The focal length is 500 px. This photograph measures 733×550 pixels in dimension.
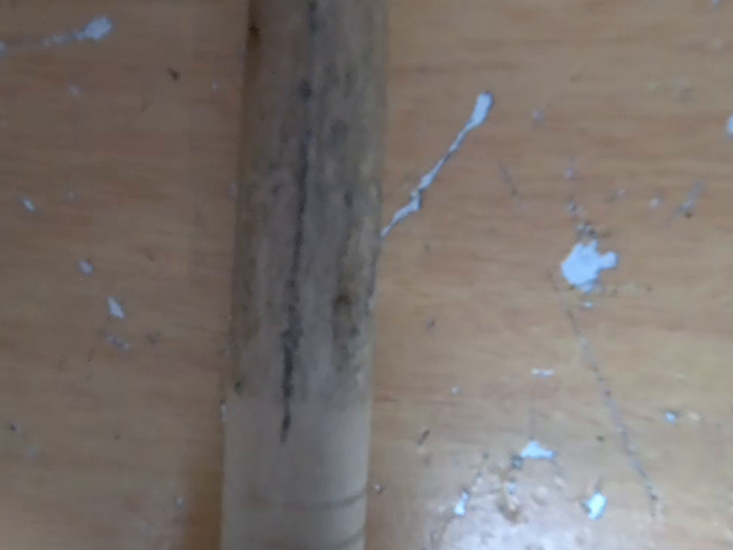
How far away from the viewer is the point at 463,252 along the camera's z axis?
9.4 centimetres

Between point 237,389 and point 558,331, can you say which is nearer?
point 237,389

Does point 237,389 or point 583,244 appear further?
point 583,244

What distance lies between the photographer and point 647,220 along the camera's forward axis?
9.9 cm

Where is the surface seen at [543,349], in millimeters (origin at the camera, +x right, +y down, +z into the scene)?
(31, 13, 96)

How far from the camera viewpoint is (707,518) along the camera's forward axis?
0.100m

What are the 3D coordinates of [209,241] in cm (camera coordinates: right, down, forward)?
(-2.8, -0.5, 8.7)

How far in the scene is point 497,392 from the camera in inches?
3.71

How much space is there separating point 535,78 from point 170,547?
0.334ft

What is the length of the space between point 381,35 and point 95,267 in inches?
2.35

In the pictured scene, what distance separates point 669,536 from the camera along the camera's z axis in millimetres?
99

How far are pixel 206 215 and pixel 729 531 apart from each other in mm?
110

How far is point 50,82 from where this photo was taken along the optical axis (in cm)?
8.4

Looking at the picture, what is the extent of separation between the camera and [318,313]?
2.93 inches

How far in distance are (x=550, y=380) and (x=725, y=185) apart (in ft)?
0.138

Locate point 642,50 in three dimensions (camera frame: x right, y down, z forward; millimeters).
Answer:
(44, -34, 98)

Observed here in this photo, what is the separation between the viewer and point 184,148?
8.7 cm

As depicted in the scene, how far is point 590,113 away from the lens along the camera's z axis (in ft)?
0.318

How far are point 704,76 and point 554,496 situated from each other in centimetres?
7.2
